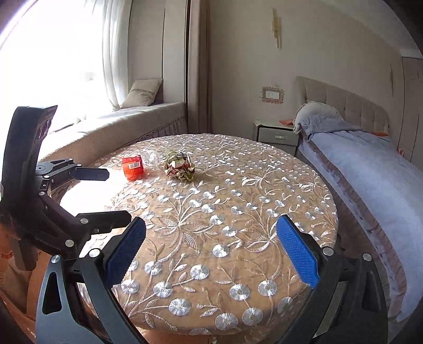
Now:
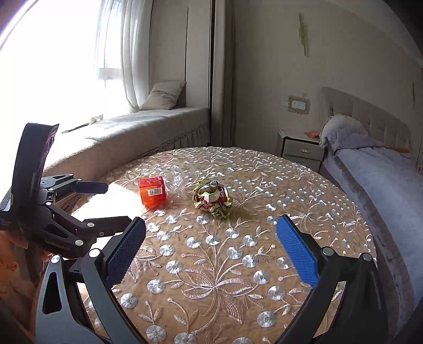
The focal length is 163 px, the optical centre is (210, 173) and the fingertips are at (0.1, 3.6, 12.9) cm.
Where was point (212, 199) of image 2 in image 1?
[178, 165]
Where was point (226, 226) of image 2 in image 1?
[190, 186]
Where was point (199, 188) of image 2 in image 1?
[168, 159]
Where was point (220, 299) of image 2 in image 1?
[182, 235]
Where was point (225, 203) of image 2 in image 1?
[189, 168]
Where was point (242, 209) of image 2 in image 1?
[204, 175]
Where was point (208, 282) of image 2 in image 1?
[173, 223]
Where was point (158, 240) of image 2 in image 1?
[136, 199]
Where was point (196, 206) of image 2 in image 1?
[166, 172]
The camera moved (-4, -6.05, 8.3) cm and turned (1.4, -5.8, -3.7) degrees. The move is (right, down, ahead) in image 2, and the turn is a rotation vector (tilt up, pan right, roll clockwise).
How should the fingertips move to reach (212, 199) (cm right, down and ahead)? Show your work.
Same point in image 1: (178, 165)
Lens distortion: small
With the camera's turn undone = (178, 165) rotated by (-1.4, 5.8, 3.7) degrees = (195, 168)
Shift in y = 168 − 199 = -31 px
Pixels from centre = 168 − 173 = -5 px
Depth = (focal length × move down − pixels from centre × move ahead) / shift = (163 × (-6.05) − (-5) × 8.3) / (-31) = (-986.15 − (-41.5)) / (-31) = -944.65 / (-31) = 30.5 cm
Right of the camera = (x − centre x) × depth / focal length = (212 − 210) × 30.5 / 163 = 0.4 cm
Down from the camera = (y − centre y) × depth / focal length = (199 − 173) × 30.5 / 163 = 4.9 cm
From the fingertips = (right, down, depth) − fingertips = (0.4, 4.9, 30.5) − (0.1, 3.6, 12.9) = (0.3, 1.3, 17.6) cm
Is that point where the fingertips would close? no
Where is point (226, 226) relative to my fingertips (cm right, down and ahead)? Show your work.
Same point in image 1: (190, 186)
Lens distortion: too large to triangulate
Estimated depth ≈ 29.0 cm
Right of the camera ≈ 3.0 cm
Down from the camera ≈ 9.8 cm
From the fingertips = (right, down, depth) − fingertips = (3.0, 9.8, 29.0) − (0.1, 3.6, 12.9) = (2.9, 6.2, 16.1) cm
Is that point where the fingertips would close? no
